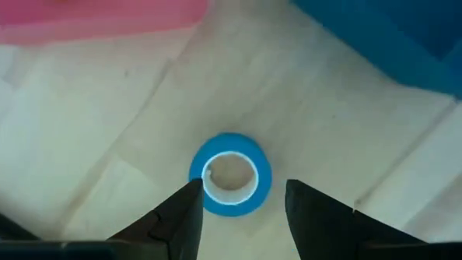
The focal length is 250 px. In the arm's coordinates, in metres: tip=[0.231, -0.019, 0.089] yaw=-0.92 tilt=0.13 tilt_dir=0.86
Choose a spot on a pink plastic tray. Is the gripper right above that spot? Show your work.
Pink plastic tray: pixel (7, 22)
Going straight down, the gripper lands at: (236, 147)
Offset right in the image: about -0.175 m
Offset up in the image: about 0.092 m
Image right, in the arm's axes = (cos(yaw), sin(yaw)) = (cos(-0.92), sin(-0.92)) = (0.606, -0.796)
Image up, in the arm's axes = (-sin(yaw), cos(yaw)) = (0.796, 0.606)
Move = offset right * image right + offset up * image up = -0.175 * (0.606, -0.796) + 0.092 * (0.796, 0.606) = (-0.033, 0.195) m
Goal = tip + move = (0.231, -0.019) + (-0.033, 0.195) = (0.198, 0.176) m
Length of the move = sqrt((-0.033)^2 + 0.195^2) = 0.198 m
Lined up (within 0.02 m)? 0.198 >= 0.02, so no
